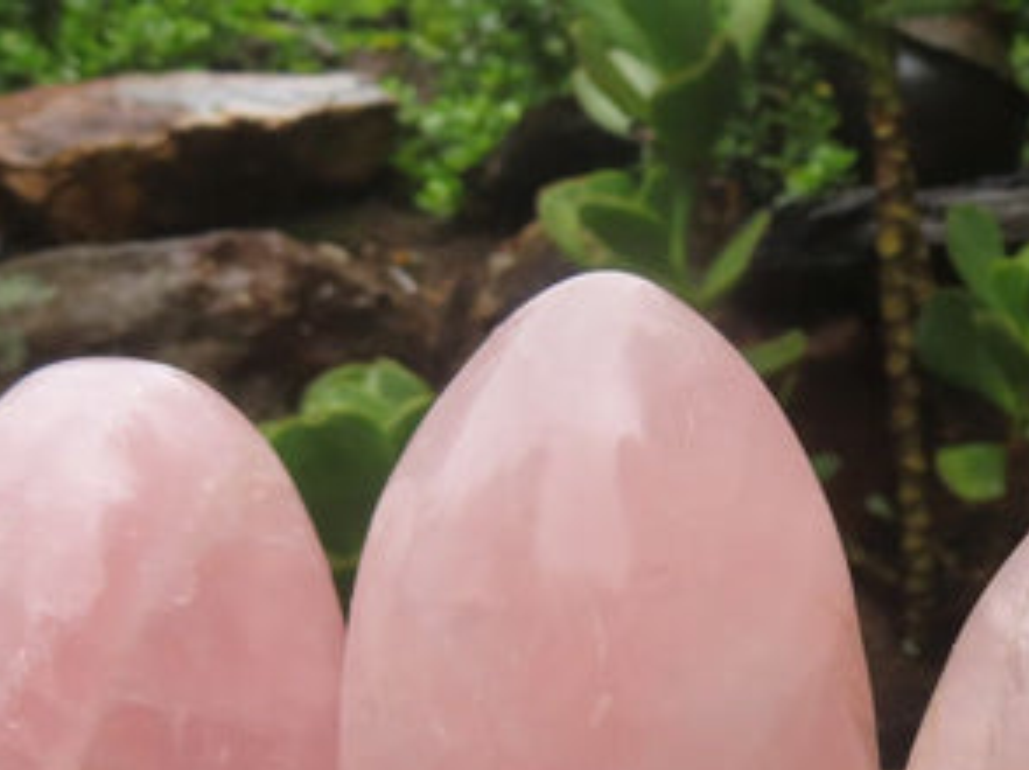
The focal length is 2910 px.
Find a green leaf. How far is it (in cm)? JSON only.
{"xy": [337, 474], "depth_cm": 79.6}
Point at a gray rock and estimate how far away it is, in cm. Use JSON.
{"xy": [159, 316], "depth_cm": 117.1}
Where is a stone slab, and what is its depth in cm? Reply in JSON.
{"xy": [176, 148], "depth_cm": 124.6}
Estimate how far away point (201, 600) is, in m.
0.61
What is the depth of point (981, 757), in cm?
57.3
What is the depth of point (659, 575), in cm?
57.8
